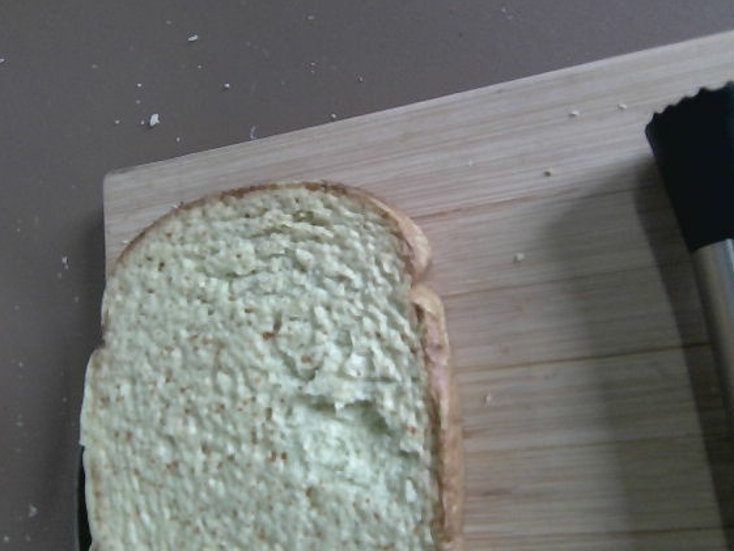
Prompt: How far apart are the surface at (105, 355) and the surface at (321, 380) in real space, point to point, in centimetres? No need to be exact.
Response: Measured point to point, the surface at (105, 355) and the surface at (321, 380) are 7 centimetres apart.

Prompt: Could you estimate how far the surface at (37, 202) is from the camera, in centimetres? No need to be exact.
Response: From where the picture was taken, the surface at (37, 202) is about 25 centimetres away.

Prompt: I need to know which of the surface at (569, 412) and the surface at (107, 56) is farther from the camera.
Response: As for the surface at (569, 412) and the surface at (107, 56), the farther away is the surface at (107, 56).

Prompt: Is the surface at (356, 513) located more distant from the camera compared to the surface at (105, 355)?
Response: no

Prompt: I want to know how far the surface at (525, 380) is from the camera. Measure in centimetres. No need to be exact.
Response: In this image, the depth of the surface at (525, 380) is roughly 17 centimetres.

